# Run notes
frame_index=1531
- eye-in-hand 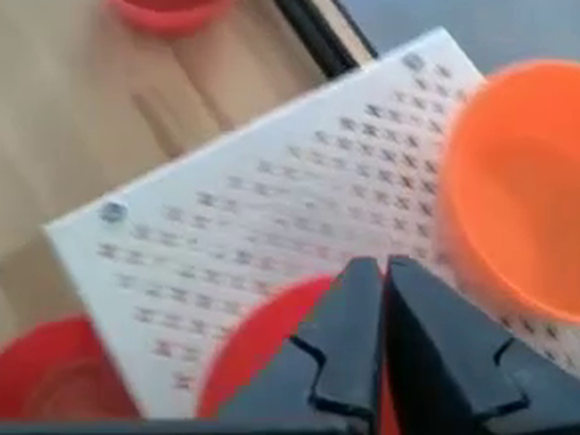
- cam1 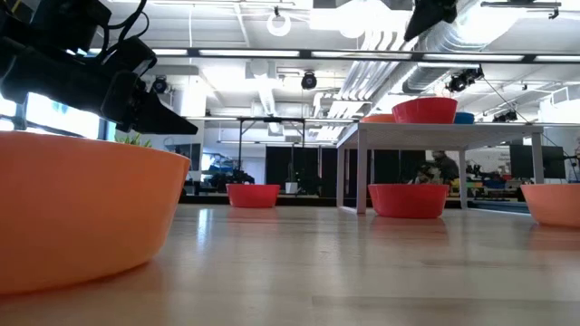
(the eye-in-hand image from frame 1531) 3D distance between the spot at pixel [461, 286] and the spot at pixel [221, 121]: 24.7cm
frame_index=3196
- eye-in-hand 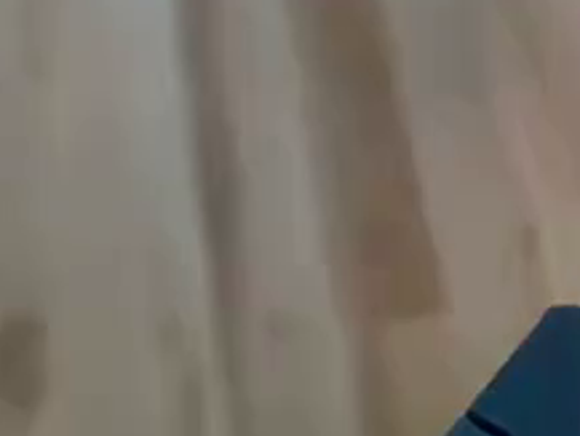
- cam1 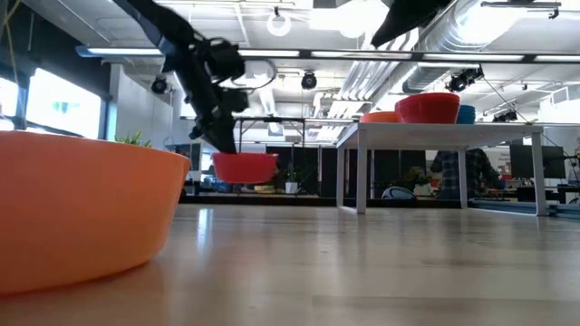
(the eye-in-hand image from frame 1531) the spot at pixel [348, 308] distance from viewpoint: 8.3cm
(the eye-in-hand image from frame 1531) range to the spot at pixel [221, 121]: 48.0cm
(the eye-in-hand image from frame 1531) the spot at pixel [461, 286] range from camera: 29.9cm
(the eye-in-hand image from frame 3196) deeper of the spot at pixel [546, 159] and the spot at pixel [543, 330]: the spot at pixel [546, 159]
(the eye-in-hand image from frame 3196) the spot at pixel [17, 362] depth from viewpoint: 32.2cm
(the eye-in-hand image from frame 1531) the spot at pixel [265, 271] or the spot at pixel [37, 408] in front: the spot at pixel [265, 271]
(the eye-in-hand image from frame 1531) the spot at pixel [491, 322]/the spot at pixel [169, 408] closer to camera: the spot at pixel [491, 322]
